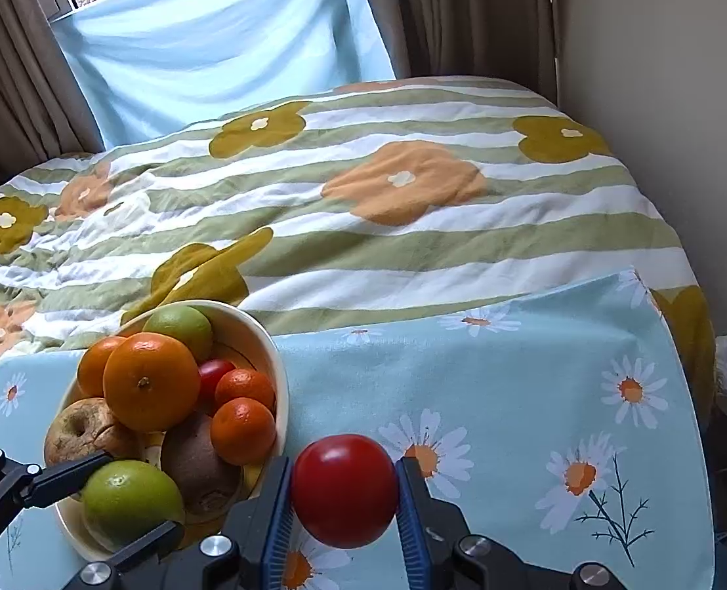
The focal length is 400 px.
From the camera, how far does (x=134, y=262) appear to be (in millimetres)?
719

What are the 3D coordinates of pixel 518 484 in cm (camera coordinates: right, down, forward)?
(9.0, 10.4, 19.8)

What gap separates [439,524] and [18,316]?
1.050 meters

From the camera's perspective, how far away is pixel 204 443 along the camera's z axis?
0.655 feet

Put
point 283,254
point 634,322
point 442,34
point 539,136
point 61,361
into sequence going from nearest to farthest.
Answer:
point 634,322, point 61,361, point 283,254, point 539,136, point 442,34

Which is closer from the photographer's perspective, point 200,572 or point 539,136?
point 200,572

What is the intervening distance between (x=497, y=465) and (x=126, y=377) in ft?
0.713

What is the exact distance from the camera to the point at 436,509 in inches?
3.27

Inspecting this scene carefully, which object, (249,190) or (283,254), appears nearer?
(283,254)

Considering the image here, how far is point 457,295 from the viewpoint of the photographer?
52.8 centimetres

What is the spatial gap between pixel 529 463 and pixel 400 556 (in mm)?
92

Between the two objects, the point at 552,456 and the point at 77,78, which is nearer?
the point at 552,456

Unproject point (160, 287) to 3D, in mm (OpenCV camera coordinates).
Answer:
(-358, -25, 654)

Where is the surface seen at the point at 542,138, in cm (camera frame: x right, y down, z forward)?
(38.0, -34.9, 76.0)

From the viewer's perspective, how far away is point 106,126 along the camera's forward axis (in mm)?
1287

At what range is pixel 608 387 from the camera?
0.227 metres

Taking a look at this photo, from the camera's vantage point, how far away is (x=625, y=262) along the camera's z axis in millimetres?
489

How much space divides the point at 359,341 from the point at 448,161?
0.552m

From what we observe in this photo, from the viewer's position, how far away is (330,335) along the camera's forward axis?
294 mm

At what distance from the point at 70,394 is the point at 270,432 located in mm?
190

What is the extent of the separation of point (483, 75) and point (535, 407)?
1.246m

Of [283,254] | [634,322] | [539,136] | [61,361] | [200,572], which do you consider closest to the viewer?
[200,572]

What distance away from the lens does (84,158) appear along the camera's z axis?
3.866 ft
